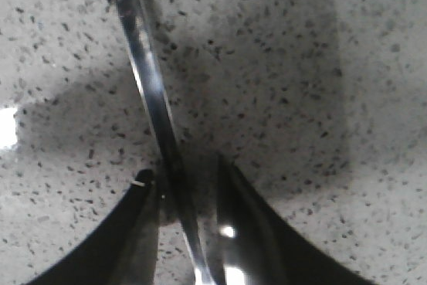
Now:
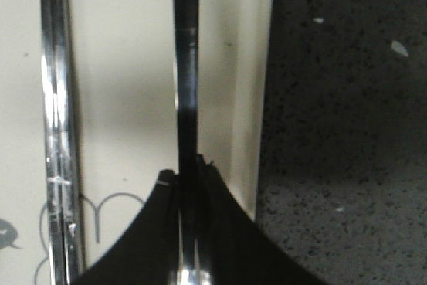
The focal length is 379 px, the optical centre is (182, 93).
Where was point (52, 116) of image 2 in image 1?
out of view
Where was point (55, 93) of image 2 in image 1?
out of view
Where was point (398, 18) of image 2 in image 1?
out of view
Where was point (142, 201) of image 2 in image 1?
out of view
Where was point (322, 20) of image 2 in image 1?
out of view
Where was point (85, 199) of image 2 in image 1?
out of view
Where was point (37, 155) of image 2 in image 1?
out of view
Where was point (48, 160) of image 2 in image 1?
out of view
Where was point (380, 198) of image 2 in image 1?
out of view
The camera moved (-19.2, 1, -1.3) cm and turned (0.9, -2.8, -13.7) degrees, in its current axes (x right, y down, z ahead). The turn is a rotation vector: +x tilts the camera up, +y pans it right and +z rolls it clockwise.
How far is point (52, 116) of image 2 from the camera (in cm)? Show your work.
Match in image 1: out of view, so can't triangulate
Estimated depth ≈ 14.7 cm
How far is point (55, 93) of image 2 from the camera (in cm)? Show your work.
Match in image 1: out of view, so can't triangulate
Estimated depth ≈ 14.4 cm
